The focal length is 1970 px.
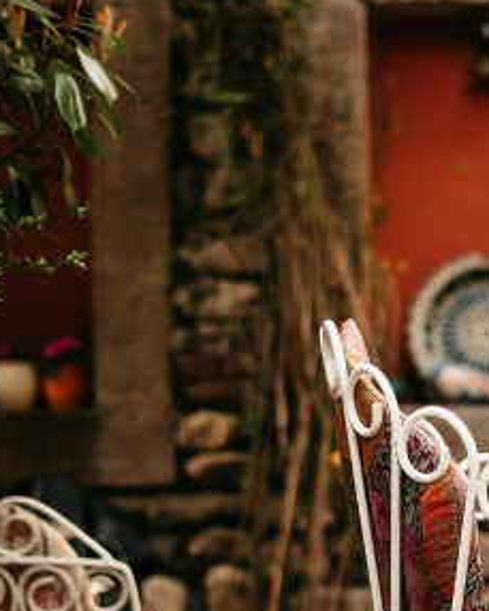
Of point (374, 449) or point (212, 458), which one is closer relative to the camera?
point (374, 449)

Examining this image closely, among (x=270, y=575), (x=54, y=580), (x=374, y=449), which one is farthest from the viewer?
(x=270, y=575)

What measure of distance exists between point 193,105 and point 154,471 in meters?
1.00

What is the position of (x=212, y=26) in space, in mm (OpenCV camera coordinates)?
(-86, -755, 5356)

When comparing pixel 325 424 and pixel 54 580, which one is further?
pixel 325 424

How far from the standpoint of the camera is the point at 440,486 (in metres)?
2.40

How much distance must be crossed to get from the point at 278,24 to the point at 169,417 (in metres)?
1.10

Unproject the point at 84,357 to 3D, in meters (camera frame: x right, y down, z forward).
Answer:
(-0.45, 0.15, 5.52)

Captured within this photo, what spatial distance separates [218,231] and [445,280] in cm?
65

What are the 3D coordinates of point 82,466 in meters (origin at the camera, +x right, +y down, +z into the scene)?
(-0.44, 0.43, 5.32)

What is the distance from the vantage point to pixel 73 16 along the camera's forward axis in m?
2.84

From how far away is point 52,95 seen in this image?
9.55ft

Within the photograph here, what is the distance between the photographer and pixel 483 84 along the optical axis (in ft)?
18.1

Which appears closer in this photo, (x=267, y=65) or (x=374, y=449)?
(x=374, y=449)

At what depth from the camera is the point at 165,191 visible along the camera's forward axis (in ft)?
17.6

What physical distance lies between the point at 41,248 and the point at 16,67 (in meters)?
2.59

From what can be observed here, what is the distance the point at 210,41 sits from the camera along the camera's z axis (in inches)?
211

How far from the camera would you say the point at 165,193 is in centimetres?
535

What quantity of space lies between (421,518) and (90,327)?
3.18 metres

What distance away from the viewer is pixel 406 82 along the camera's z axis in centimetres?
554

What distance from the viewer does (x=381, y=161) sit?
18.2 feet

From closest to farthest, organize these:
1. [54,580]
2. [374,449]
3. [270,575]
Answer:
[374,449], [54,580], [270,575]

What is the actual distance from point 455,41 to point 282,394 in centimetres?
114
